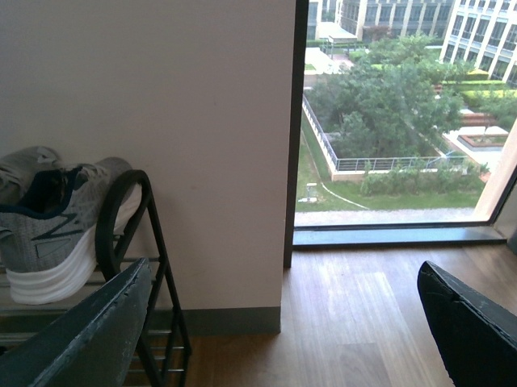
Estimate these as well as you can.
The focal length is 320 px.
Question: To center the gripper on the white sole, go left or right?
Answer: left

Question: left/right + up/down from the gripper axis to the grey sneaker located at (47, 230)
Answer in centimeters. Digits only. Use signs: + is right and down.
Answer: [-22.7, 12.5]

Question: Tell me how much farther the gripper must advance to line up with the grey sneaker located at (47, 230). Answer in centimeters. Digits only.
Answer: 19.2

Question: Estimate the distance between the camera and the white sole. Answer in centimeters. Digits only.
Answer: 34.2

